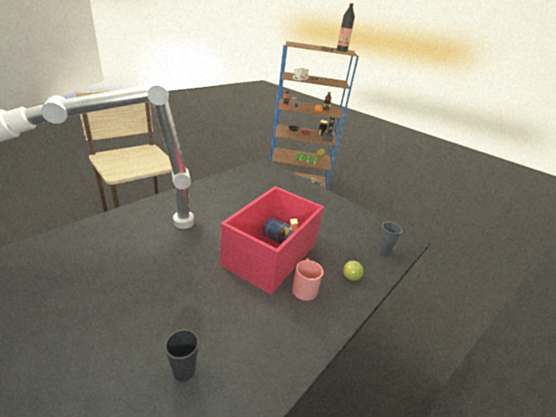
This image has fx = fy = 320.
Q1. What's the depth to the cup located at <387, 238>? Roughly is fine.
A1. The camera is 1.1 meters from the cup located at <387, 238>.

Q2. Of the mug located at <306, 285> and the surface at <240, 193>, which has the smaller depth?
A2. The nearer one is the mug located at <306, 285>.

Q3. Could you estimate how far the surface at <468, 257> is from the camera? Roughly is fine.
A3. I'd estimate 2.4 meters.

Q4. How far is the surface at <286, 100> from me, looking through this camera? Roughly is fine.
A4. Somewhere near 2.6 meters.

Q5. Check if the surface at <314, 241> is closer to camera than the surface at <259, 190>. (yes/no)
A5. Yes

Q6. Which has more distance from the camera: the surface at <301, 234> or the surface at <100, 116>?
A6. The surface at <100, 116> is more distant.

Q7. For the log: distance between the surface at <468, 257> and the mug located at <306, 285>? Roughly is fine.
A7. That's roughly 2.0 meters.

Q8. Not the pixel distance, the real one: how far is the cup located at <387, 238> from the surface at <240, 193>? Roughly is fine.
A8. The distance is about 0.7 meters.

